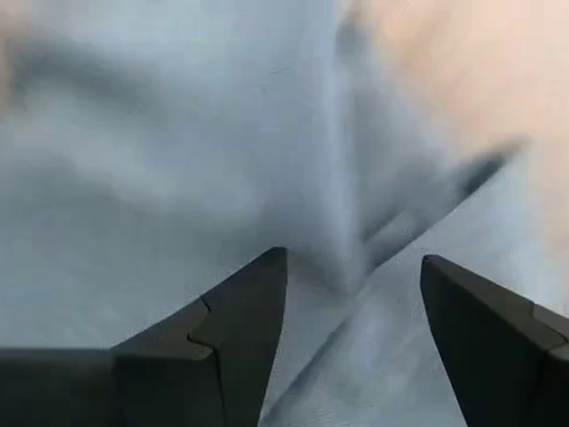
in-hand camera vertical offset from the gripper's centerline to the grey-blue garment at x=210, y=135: Up by 1.3 inches.
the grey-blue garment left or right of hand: Left.
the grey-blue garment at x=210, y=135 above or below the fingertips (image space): Above.
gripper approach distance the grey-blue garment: 1.7 inches.
